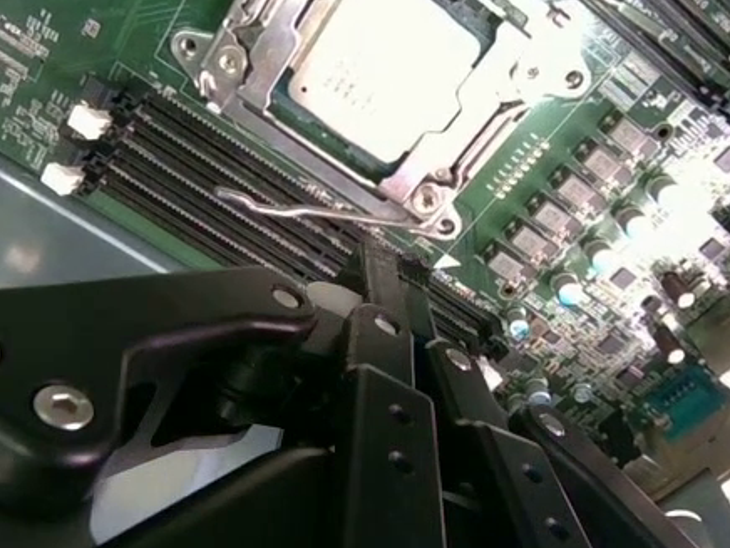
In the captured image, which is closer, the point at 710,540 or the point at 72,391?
the point at 72,391

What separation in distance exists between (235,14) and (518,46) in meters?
0.08

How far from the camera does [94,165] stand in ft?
0.64

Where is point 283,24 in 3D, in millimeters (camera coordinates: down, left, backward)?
(-66, 22, -180)

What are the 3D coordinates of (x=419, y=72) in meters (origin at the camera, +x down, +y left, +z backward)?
(-0.055, -0.015, -0.186)

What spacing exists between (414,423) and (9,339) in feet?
0.17

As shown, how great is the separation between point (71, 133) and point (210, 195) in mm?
44

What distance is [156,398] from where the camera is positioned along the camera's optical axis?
9.1 centimetres

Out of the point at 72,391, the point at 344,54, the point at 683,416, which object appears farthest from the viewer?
the point at 683,416

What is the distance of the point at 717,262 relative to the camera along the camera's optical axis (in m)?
0.22

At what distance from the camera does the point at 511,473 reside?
0.297 feet

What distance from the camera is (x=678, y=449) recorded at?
23.4 centimetres

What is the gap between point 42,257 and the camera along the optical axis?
20.1 centimetres

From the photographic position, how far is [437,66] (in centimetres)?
18.5

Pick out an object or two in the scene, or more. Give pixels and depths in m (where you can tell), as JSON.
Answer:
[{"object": "cpu", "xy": [384, 57], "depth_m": 0.183}, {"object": "thin wire lever", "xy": [300, 211]}, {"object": "cover", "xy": [536, 79], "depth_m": 0.187}]

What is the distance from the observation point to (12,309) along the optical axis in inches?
3.08

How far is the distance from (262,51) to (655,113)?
11.3cm

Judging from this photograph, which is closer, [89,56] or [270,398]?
[270,398]
